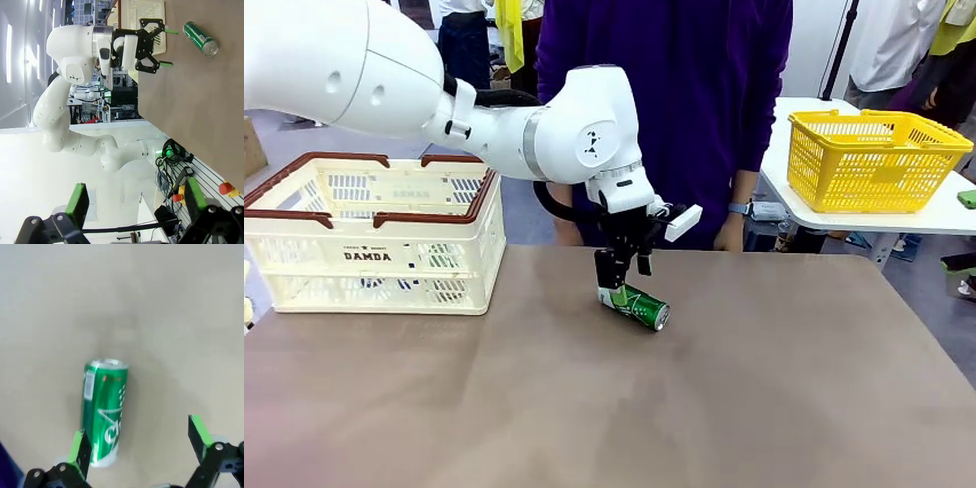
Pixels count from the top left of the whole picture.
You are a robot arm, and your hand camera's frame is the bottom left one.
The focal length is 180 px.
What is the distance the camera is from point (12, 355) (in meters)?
0.244

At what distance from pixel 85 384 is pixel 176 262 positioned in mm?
201

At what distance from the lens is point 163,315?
0.231 metres

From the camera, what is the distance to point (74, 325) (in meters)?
0.235

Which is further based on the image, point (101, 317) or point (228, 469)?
point (101, 317)

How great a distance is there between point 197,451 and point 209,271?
23.5 centimetres

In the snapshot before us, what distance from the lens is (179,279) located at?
0.731 ft

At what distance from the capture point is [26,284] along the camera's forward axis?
229 millimetres

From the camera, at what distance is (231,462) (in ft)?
0.263

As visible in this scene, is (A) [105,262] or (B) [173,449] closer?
(A) [105,262]

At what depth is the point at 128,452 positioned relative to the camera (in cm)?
25.7

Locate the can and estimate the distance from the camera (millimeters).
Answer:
[103, 410], 197 millimeters

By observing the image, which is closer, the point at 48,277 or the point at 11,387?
the point at 48,277

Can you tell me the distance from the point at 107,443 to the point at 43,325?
0.176 metres

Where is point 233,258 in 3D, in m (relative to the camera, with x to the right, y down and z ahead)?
(0.171, -0.169, 0.213)

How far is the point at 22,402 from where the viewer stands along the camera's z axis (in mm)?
253

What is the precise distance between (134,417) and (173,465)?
10.9cm

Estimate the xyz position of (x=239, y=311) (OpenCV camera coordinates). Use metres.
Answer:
(0.171, -0.082, 0.225)
